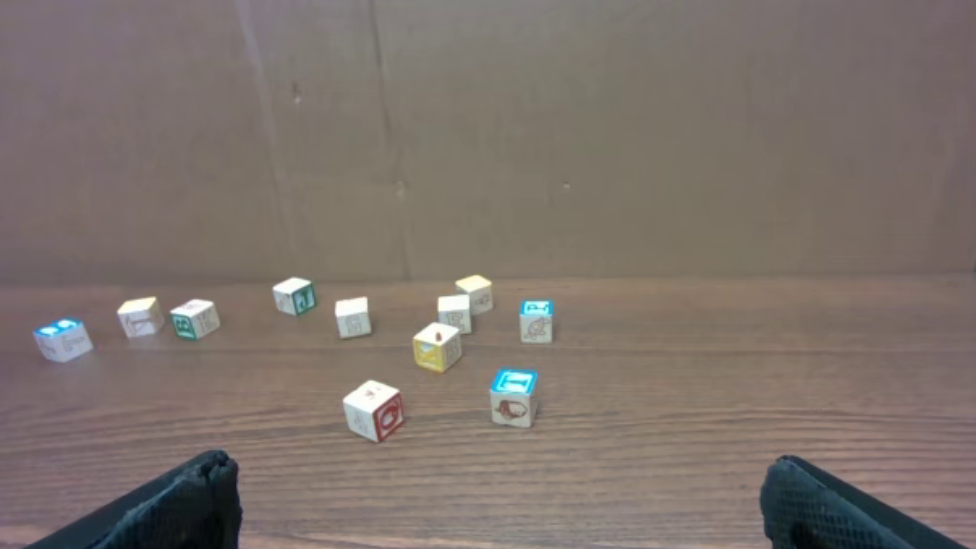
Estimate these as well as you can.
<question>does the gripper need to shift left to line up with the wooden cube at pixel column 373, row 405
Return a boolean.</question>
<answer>true</answer>
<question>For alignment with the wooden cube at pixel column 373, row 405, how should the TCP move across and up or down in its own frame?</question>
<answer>left by 102mm; down by 161mm</answer>
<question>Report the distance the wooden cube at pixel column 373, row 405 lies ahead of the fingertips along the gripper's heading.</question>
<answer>236mm</answer>
